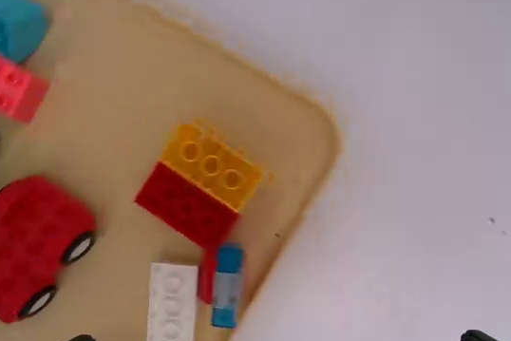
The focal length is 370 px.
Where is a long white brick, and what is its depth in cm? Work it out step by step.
Position in the image: (171, 331)
Endpoints: (148, 331), (194, 334)
Apparent span = √((194 − 148)² + (334 − 331)²) = 46 px
Actual span ≈ 3.2 cm
Depth = focal length × actual span ÷ apparent span = 370 × 3.2 ÷ 46 = 25.7 cm
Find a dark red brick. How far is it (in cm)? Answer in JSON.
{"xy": [187, 204], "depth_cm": 24.5}
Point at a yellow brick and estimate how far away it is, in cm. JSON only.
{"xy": [214, 165], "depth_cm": 24.5}
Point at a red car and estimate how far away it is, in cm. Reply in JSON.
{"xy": [32, 244], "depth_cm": 24.7}
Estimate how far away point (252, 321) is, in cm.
26.9
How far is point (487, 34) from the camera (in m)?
0.256
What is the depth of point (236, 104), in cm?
26.1
